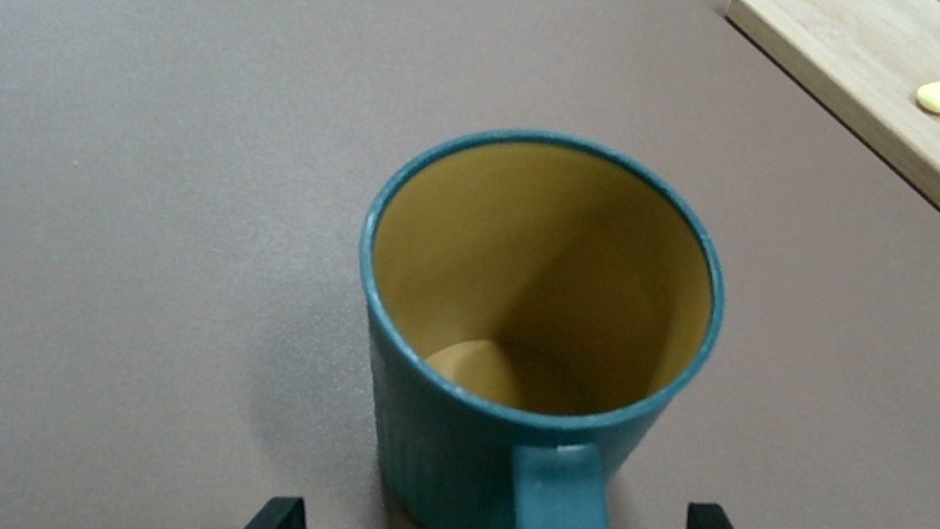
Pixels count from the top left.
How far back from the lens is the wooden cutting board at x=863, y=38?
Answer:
about 0.406 m
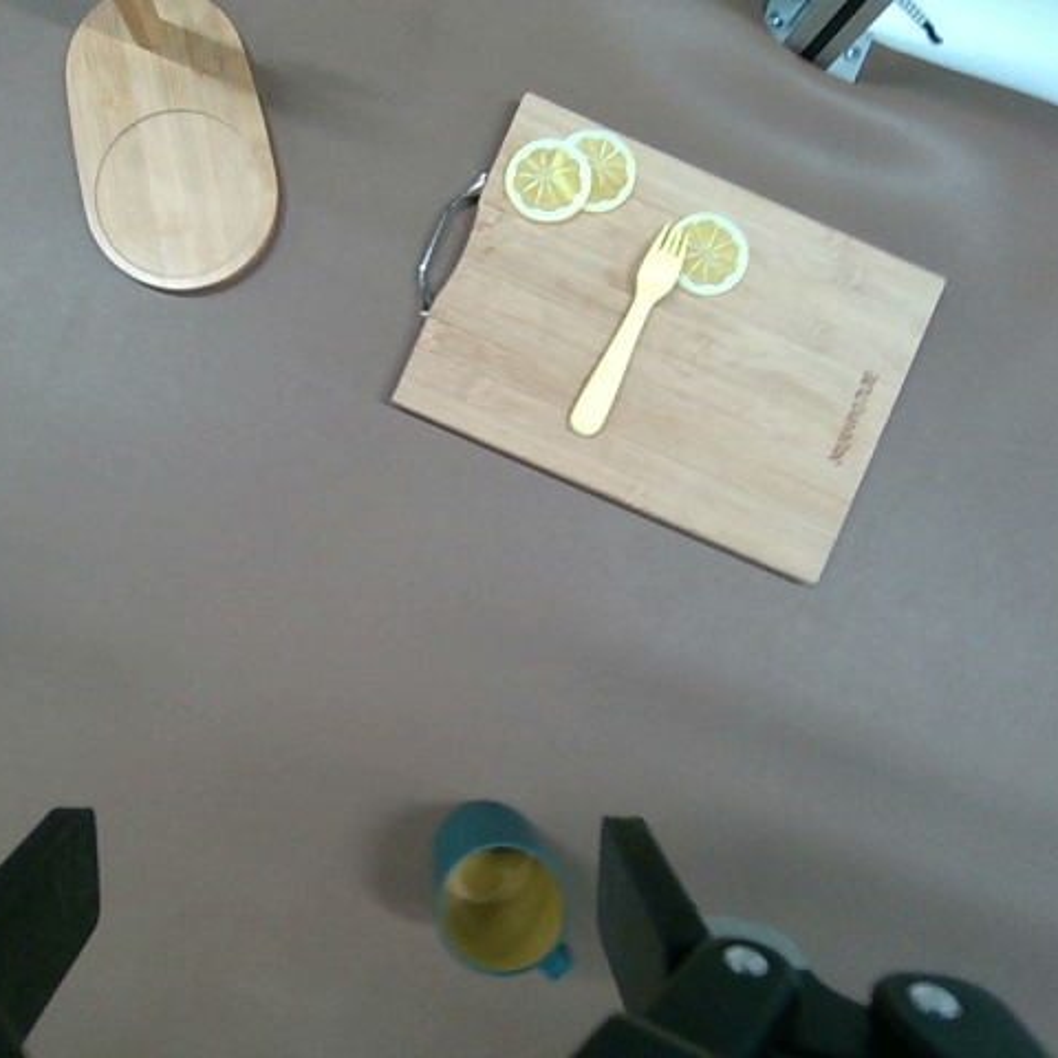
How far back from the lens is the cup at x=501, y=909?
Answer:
about 0.572 m
